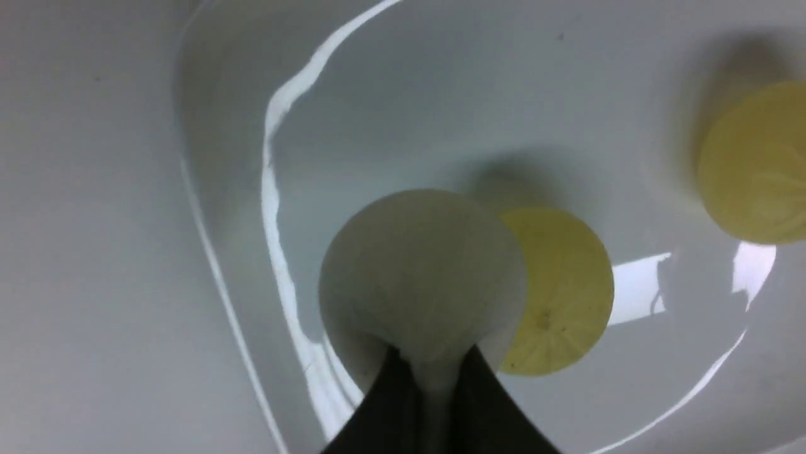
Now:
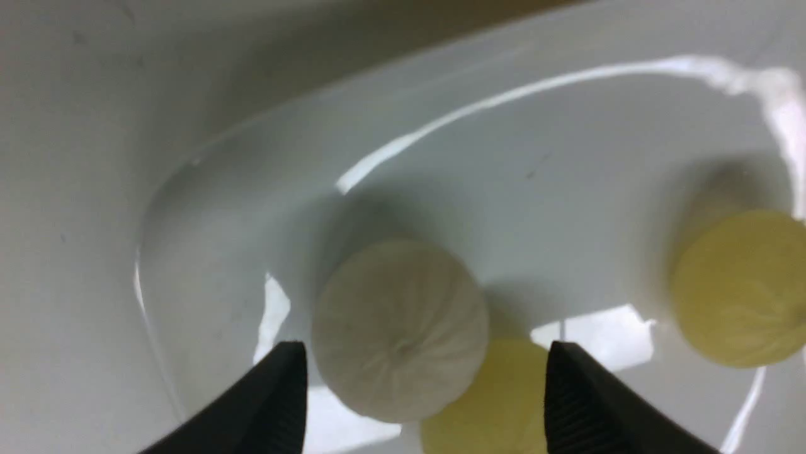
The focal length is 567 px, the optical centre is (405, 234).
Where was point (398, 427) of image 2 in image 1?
hidden
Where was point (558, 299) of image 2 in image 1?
[583, 172]
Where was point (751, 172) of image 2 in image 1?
[777, 47]
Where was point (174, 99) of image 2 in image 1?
out of view
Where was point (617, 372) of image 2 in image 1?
[637, 252]
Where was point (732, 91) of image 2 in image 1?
out of view
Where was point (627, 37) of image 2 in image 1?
out of view
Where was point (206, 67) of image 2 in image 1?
out of view
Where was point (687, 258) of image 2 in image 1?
[712, 130]
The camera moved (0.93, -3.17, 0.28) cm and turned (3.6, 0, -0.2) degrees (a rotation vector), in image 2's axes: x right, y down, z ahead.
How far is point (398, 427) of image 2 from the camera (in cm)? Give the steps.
Match in image 1: hidden, so can't triangulate
Depth ~ 20.0 cm
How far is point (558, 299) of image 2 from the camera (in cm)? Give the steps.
Match in image 1: (583, 172)
Lens distortion: small
With the camera's turn undone = (583, 172) rotated by (-3.6, 0, 0.2) degrees = (582, 208)
Parallax in y = 208 - 299 = -91 px
Pixels from centre = 208 - 234 = -26 px
Depth = (focal length * move down - pixels from centre * move ahead) / parallax = (567 * (-3.17) - (-26) * 0.28) / (-91) = (-1797.39 - (-7.28)) / (-91) = -1790.11 / (-91) = 19.7 cm
